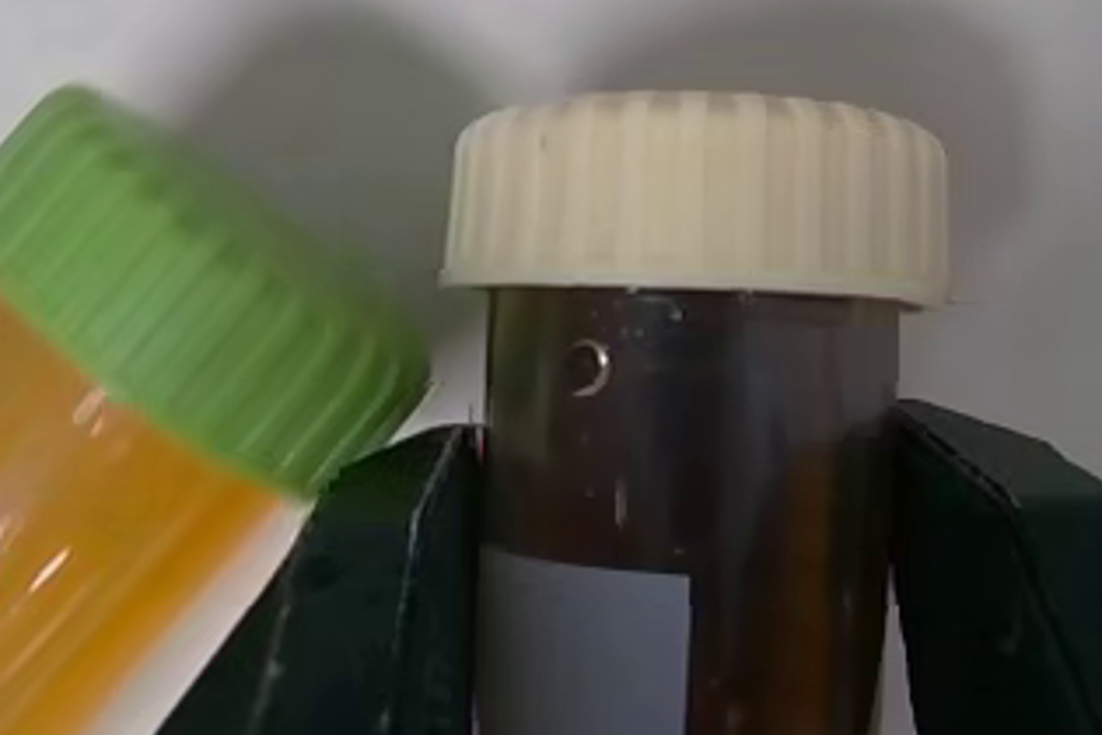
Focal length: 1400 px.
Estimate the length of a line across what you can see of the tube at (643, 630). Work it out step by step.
Actual size: about 2.6 cm
Endpoints: (481, 630), (883, 630)
Size in the image = 883 - 481 = 402 px
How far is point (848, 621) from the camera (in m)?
0.086
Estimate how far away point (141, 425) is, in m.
0.099
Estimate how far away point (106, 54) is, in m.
0.121
